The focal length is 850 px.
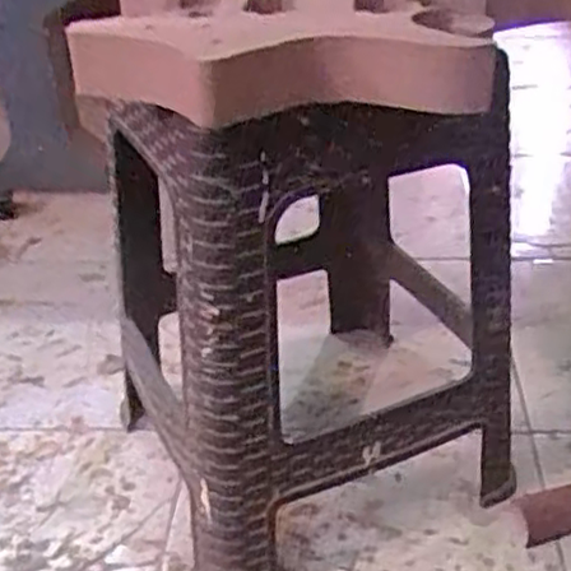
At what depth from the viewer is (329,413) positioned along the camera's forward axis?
1.019 metres

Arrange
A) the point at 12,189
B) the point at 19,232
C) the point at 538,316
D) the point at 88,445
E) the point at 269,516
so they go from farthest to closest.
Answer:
the point at 12,189
the point at 19,232
the point at 538,316
the point at 88,445
the point at 269,516

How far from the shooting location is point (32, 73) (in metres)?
1.457

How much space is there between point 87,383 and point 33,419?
79 mm

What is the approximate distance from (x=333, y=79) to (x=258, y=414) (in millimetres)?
275

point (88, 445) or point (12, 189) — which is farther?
point (12, 189)

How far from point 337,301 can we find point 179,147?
553 millimetres

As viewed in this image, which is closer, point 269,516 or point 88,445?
point 269,516

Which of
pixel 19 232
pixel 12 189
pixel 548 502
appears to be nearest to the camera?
pixel 548 502

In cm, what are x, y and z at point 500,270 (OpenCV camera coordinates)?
(19.3, -1.3, 75.4)

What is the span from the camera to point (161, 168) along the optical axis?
654 mm

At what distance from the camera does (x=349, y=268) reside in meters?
1.092

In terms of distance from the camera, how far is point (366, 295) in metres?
1.103

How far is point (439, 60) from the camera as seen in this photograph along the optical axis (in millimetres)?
539

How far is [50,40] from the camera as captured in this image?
1.384 m

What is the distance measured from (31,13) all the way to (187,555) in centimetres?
96.1

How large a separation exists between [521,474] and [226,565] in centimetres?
33.0

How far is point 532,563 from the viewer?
80.8cm

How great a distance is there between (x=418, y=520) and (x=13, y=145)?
106.0 cm

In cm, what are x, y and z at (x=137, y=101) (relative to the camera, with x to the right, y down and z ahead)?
(-10.4, -12.8, 60.4)

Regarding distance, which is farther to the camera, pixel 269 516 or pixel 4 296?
pixel 4 296

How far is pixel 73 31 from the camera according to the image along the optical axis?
607 mm

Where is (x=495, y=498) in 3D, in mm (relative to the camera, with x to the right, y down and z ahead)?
(218, 222, 861)
